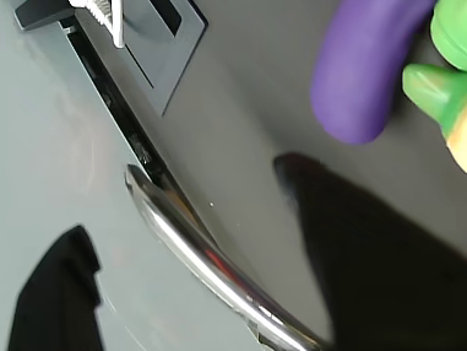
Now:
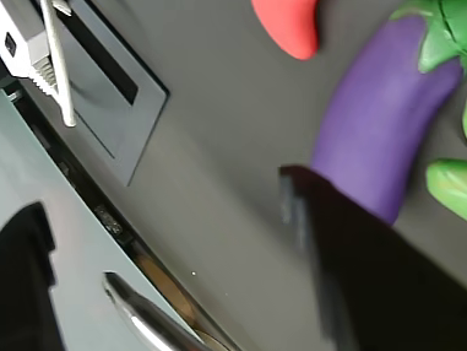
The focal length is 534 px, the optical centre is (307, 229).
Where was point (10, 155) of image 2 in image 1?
[58, 80]
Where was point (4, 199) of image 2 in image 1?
[46, 118]
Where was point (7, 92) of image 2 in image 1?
[63, 26]
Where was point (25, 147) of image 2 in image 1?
[73, 76]
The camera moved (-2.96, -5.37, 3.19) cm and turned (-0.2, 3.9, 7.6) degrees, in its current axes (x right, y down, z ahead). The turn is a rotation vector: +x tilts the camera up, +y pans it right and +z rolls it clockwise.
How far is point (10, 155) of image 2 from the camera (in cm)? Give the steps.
Same point in image 1: (58, 80)
Lens distortion: too large to triangulate
Estimated depth: about 48.8 cm
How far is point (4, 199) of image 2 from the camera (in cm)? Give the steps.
Same point in image 1: (46, 118)
Lens distortion: too large to triangulate
Estimated depth: about 47.7 cm
